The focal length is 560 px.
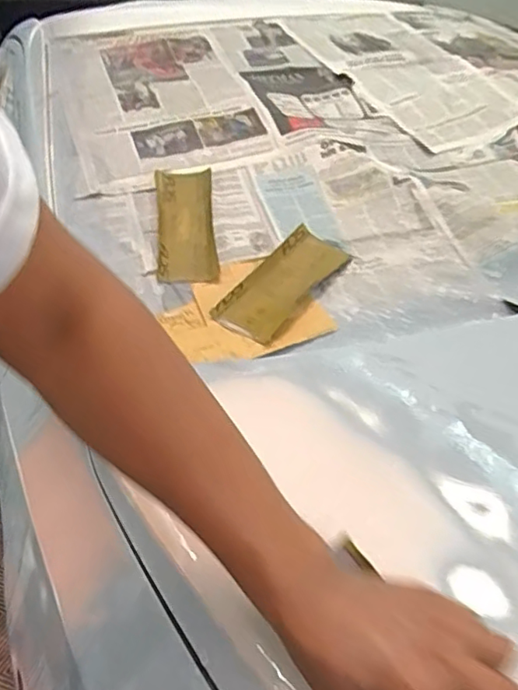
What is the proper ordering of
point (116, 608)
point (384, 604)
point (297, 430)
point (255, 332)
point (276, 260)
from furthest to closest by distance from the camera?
point (276, 260)
point (255, 332)
point (297, 430)
point (116, 608)
point (384, 604)

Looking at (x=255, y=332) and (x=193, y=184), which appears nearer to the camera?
(x=255, y=332)

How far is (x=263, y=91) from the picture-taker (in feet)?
3.59

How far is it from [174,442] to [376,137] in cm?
88.0

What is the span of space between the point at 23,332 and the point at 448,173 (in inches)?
36.26

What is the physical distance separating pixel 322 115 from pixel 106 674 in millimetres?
982

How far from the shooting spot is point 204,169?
3.162 ft

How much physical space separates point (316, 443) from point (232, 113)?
27.46 inches

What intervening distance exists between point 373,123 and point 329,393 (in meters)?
0.65

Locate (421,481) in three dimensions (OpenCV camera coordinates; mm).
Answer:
(146, 128, 518)

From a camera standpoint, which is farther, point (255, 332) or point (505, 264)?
point (505, 264)

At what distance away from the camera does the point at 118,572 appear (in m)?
0.50

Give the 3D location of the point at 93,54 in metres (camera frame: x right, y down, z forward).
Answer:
(-0.328, -0.544, 1.170)

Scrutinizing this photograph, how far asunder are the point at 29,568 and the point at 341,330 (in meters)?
0.51

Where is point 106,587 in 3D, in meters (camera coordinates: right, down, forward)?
(-0.153, 0.244, 0.509)

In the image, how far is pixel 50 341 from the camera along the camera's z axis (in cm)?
30.8

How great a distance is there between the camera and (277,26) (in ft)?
4.22

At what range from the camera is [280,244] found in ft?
2.87

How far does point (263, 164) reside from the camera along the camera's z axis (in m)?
0.99

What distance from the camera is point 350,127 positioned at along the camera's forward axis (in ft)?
3.54

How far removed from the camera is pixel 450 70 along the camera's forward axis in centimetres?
130.6

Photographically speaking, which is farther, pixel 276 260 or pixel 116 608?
pixel 276 260

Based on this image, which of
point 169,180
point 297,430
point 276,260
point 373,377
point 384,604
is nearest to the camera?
point 384,604
